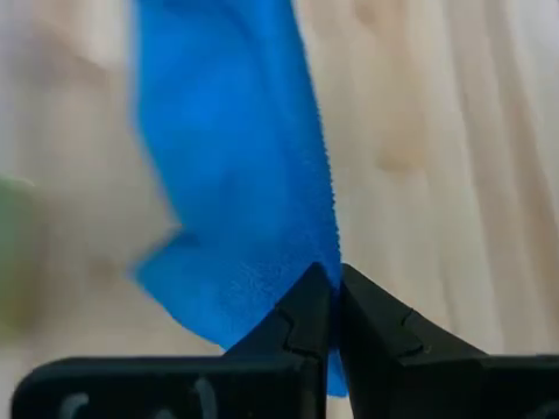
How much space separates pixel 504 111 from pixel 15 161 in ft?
1.314

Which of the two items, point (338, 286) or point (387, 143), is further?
point (387, 143)

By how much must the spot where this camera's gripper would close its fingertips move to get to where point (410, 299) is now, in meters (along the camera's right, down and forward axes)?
(0.090, 0.052, 0.188)

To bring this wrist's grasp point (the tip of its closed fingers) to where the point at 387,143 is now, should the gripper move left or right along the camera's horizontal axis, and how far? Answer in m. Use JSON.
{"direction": "right", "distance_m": 0.076}

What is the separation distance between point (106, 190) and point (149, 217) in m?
0.035

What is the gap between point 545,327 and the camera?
0.313 metres

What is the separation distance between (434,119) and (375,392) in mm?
307

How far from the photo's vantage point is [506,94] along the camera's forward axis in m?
0.341

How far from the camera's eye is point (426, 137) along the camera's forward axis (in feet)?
1.053

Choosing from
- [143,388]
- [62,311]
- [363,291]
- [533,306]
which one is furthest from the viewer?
[533,306]

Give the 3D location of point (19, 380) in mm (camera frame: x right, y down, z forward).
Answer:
(-167, 110, 246)

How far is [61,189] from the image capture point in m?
0.268

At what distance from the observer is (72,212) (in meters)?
0.267

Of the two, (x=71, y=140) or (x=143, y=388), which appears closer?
(x=143, y=388)

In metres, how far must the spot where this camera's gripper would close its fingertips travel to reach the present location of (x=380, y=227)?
0.204

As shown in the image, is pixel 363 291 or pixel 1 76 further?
pixel 1 76

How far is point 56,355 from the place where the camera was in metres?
0.252

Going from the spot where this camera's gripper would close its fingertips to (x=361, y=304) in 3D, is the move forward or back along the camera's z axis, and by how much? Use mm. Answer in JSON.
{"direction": "back", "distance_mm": 33}

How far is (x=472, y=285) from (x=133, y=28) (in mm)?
340

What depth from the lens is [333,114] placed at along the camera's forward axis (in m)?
0.310

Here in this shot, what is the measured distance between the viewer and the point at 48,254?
260 mm

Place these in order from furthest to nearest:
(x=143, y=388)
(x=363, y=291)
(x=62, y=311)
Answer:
1. (x=62, y=311)
2. (x=363, y=291)
3. (x=143, y=388)

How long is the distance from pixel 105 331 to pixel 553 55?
1.520 feet

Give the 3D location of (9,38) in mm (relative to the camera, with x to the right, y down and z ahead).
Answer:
(-192, -122, 277)

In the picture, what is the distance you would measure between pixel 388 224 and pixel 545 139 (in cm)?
18.3

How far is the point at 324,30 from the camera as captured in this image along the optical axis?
320mm

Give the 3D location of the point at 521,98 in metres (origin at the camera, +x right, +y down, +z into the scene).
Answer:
(0.228, -0.105, 0.343)
